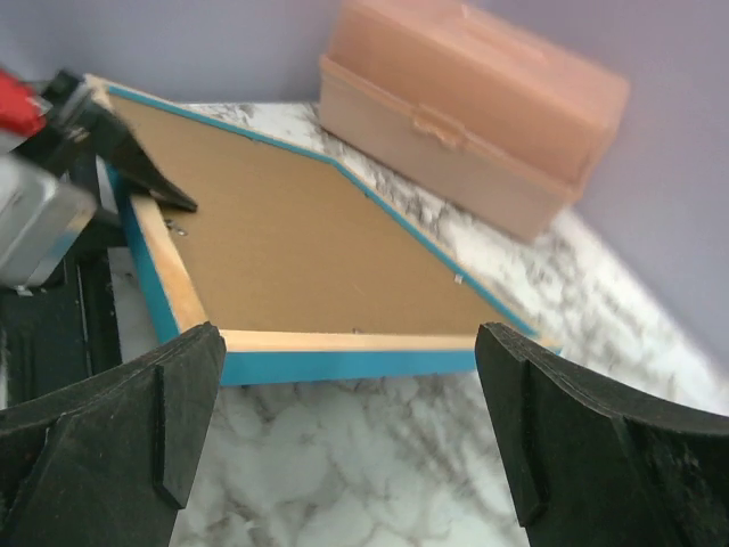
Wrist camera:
Question: I need to know which of point x=246, y=287 and point x=286, y=524 is farther from the camera.
(A) point x=286, y=524
(B) point x=246, y=287
Answer: (A)

Question: What is the depth value of point x=562, y=301?
(A) 62.4 centimeters
(B) 106.6 centimeters
Answer: (A)

Question: Depth estimate for point x=361, y=475, please.
(A) 40.5 centimeters
(B) 23.8 centimeters
(C) 8.2 centimeters
(D) 14.0 centimeters
Answer: (A)

